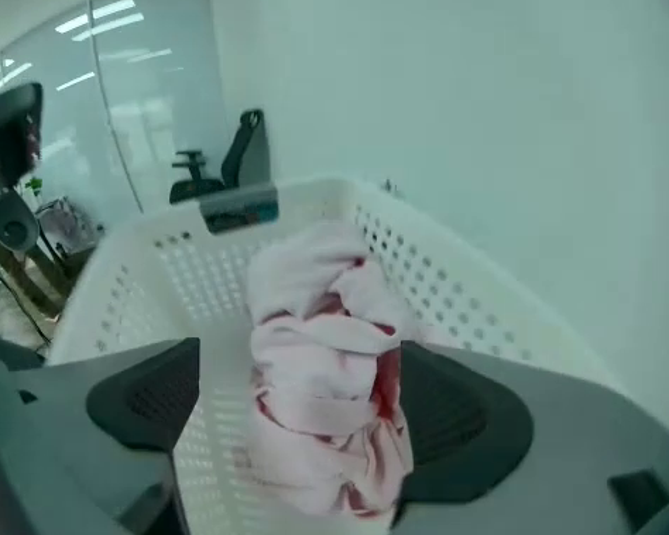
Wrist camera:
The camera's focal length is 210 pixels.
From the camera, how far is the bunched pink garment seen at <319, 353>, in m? That's 0.167 meters.
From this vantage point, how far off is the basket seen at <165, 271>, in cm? Looks like 18.8 centimeters.
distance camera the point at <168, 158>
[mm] About 1539 millimeters from the camera.
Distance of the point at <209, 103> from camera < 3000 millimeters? yes
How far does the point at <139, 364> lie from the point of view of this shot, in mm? Somewhere near 47 millimeters.
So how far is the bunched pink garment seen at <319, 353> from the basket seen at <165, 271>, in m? It's about 0.182 meters.
